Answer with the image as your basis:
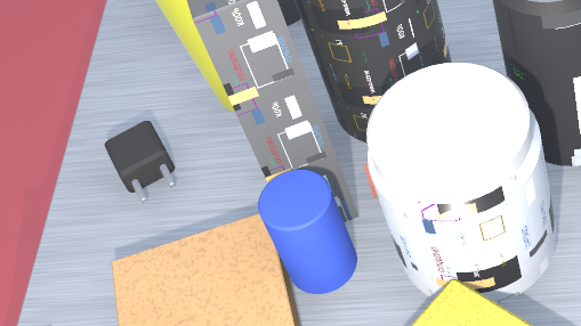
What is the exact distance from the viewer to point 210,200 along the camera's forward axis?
72.9cm

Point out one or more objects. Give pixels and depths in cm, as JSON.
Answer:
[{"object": "plug", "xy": [140, 159], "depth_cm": 73.3}, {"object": "jar", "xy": [462, 180], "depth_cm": 55.4}, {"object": "box", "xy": [251, 41], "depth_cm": 57.2}]

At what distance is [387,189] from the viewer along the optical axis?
1.916ft

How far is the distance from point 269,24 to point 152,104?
240 millimetres

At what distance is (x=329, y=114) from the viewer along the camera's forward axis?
746mm

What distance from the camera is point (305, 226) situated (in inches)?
24.30

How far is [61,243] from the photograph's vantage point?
0.739 meters

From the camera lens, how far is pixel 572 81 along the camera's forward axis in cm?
61.1

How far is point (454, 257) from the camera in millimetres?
594

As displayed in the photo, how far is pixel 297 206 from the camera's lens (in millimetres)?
625

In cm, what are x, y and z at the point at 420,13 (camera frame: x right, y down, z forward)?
(7.0, -8.1, 64.4)

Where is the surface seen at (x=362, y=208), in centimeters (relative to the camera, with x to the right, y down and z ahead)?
(4.1, 2.6, 69.5)
